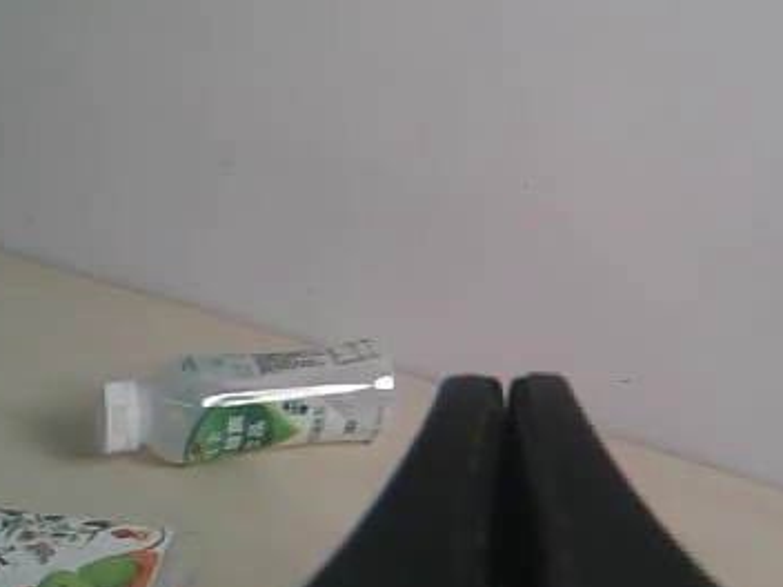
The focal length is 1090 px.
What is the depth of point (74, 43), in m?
0.836
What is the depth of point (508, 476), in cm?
9.8
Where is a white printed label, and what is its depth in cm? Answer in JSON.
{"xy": [41, 576], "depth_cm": 46.7}
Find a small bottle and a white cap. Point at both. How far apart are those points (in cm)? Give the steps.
Small bottle: pixel (214, 405), depth ≈ 63.9 cm
White cap: pixel (119, 421), depth ≈ 63.1 cm
Difference in the image plane ≈ 5.3 cm
Depth difference = 63.9 - 63.1 = 0.8 cm
Straight-line distance = √(difference in the image plane² + depth difference²) = √(5.3² + 0.8²) = 5.4 cm
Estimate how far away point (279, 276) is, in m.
0.824
